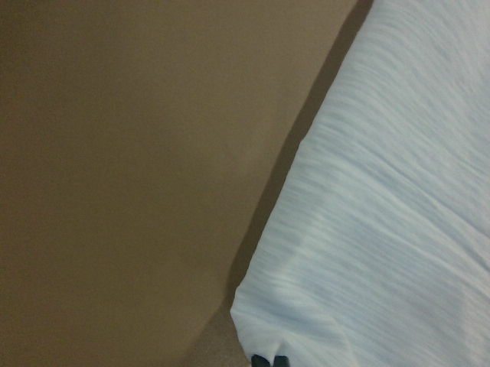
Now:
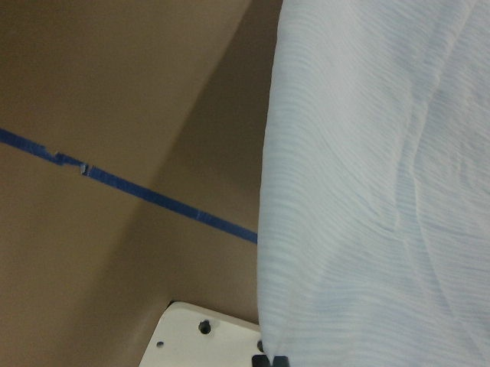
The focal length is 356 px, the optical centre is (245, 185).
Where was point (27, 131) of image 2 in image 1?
out of view
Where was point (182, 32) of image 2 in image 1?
[141, 132]
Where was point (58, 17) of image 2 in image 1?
out of view
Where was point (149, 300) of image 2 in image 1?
out of view
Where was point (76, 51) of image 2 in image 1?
out of view
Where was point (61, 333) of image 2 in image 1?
out of view
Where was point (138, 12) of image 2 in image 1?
[59, 96]
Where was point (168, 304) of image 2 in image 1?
out of view
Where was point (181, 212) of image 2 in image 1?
out of view
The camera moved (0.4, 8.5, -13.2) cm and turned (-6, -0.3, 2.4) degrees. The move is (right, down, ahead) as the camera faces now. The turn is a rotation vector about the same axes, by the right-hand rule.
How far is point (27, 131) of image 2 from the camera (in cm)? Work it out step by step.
Same point in image 1: out of view, so can't triangulate
Estimated depth ≈ 27.6 cm
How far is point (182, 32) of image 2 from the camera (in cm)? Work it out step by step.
Same point in image 1: (141, 132)
Lens distortion: small
Corrected for the turn = (141, 132) rotated by (6, 0.3, -2.4) degrees = (138, 98)
Shift in y = 98 - 32 = 66 px
Pixels from centre = 98 - 185 = -87 px
Depth = (focal length × move down - pixels from centre × move ahead) / shift = (356 × 8.5 - (-87) × (-13.2)) / 66 = (3026 - 1148.4) / 66 = 1877.6 / 66 = 28.4 cm
